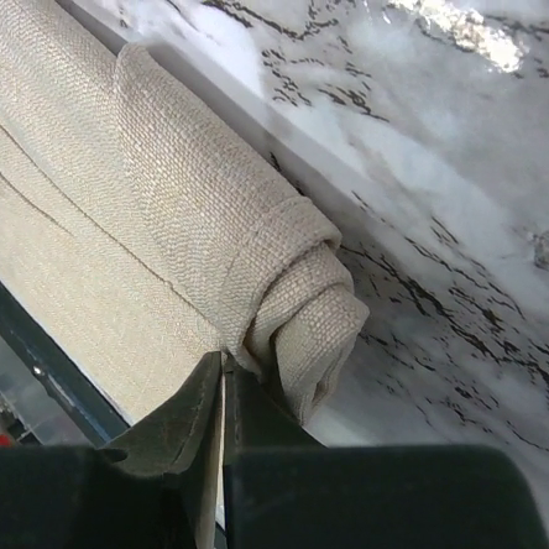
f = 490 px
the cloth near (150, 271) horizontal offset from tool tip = Left 24 millimetres
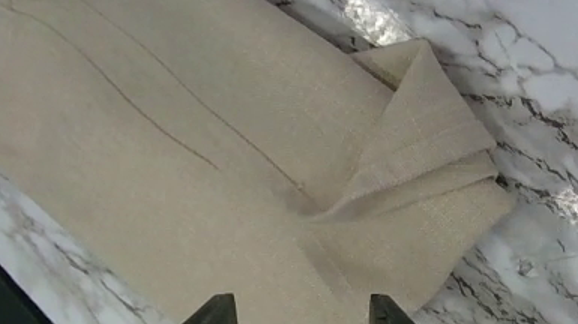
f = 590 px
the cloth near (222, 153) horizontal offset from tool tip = Left 38 millimetres
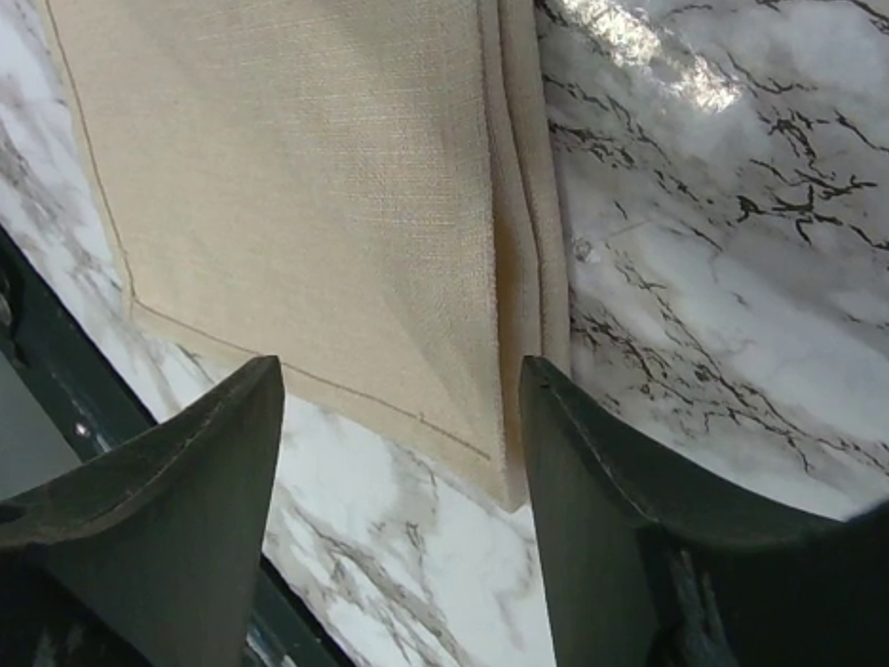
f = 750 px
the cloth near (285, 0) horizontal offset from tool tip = Left 36 millimetres
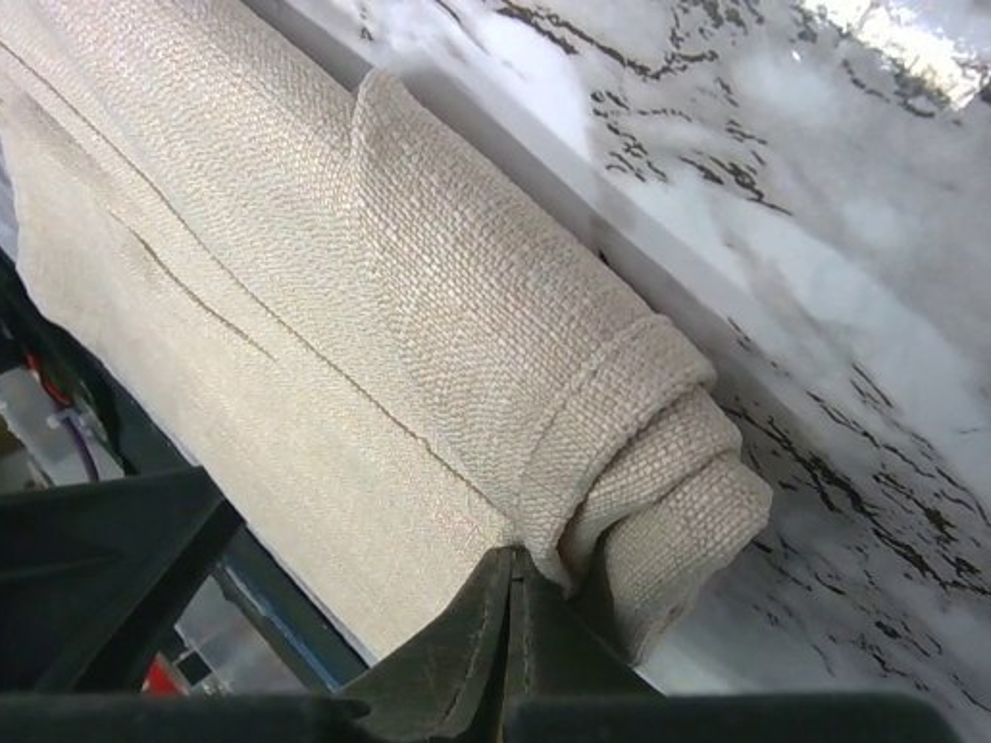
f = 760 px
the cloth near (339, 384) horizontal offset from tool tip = Left 35 millimetres
